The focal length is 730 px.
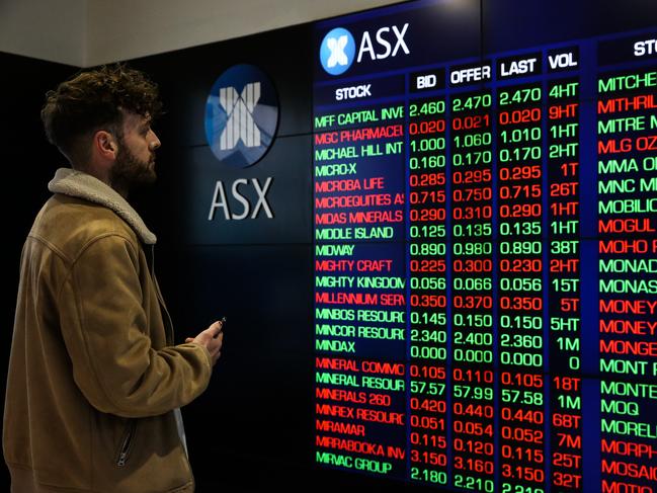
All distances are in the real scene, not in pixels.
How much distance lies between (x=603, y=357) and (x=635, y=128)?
78 cm

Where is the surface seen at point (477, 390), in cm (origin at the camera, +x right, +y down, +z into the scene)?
(56, 55, 276)

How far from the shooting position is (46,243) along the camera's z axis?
1514 mm

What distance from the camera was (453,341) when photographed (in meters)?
2.82

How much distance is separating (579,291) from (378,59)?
1.25m

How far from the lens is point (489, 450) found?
2.74 meters

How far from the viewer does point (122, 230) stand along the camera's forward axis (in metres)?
1.52

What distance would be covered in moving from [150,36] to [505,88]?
2.12 meters

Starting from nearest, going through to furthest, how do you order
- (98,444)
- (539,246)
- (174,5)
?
(98,444) < (539,246) < (174,5)

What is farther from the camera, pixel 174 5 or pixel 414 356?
pixel 174 5

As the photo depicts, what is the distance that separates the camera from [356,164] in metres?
3.07

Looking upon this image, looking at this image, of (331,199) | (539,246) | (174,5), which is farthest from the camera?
(174,5)

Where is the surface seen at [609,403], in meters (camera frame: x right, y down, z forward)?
(0.96, 0.54, 2.49)

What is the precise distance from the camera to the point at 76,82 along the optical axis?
160cm

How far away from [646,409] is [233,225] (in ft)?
6.47

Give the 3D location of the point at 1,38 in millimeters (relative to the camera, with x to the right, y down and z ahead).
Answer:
(-1772, -1125, 3945)

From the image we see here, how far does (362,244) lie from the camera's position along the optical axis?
305 cm

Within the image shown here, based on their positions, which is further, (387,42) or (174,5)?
(174,5)

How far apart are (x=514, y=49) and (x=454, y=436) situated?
4.88 feet

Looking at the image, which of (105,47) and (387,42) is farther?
(105,47)

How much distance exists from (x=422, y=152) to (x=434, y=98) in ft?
0.71

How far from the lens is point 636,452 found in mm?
2432

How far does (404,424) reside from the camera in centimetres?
295
